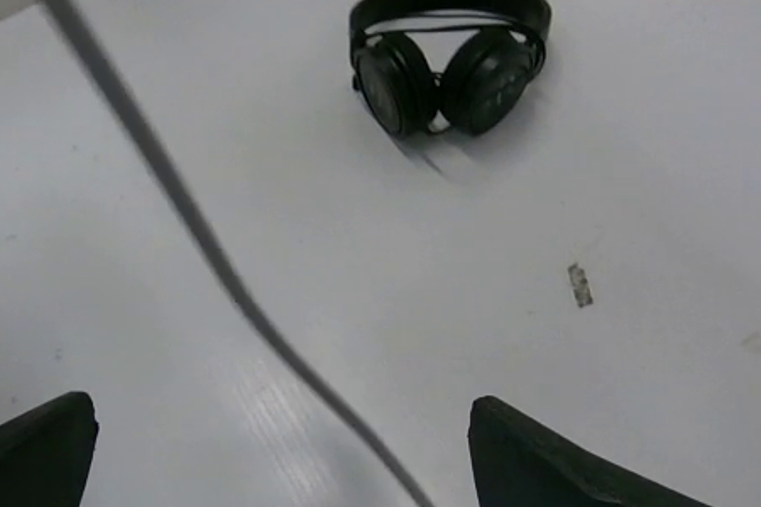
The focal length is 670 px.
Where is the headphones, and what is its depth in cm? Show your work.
Position in the image: (486, 76)
Edge pixels: (350, 58), (545, 58)
Size in pixels = 545 − 350 = 195 px
Actual size ≈ 13.5 cm
Depth = focal length × actual size / size in pixels = 670 × 13.5 / 195 = 46.4 cm
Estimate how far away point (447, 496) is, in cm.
35.7
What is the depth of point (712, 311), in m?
0.39
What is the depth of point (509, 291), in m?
0.41
